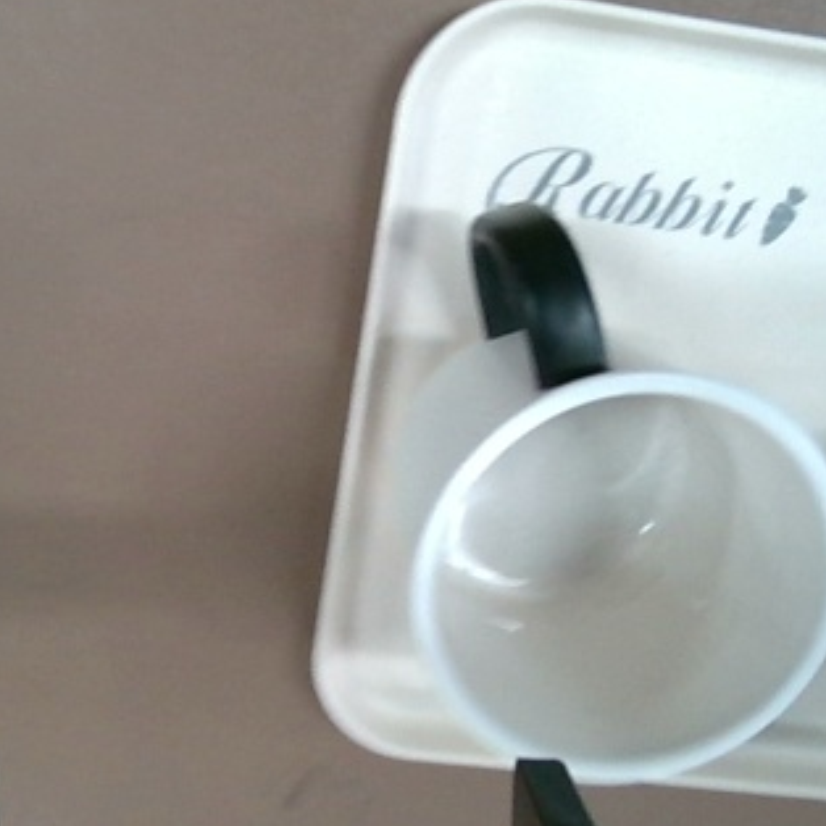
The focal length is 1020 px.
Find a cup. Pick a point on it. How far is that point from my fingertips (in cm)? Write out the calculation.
Where the fingertips would meet: at (252, 825), depth ≈ 16.4 cm
Cup: at (632, 580), depth ≈ 30.3 cm
Ahead = object depth - fingertip depth = 30.3 - 16.4 = 13.9 cm
Right of the fingertips ≈ 10.4 cm
Down from the fingertips ≈ -2.0 cm
Distance = sqrt(ahead^2 + right^2 + down^2) = sqrt(13.9^2 + 10.4^2 + (-2.0)^2) = 17.5 cm
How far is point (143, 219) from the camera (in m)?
0.277
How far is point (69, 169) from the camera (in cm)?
27.3
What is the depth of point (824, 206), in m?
0.281
